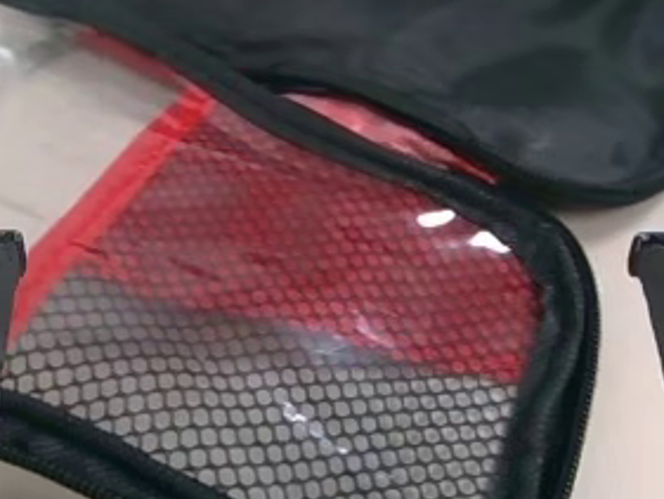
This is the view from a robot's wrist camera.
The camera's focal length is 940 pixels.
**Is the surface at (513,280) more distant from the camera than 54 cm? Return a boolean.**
false

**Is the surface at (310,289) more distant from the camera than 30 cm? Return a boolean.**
false

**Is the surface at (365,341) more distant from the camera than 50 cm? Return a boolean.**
false

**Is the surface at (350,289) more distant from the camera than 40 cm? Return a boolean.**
false

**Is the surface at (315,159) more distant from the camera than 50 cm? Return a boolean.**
false

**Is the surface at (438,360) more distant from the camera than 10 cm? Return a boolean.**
true

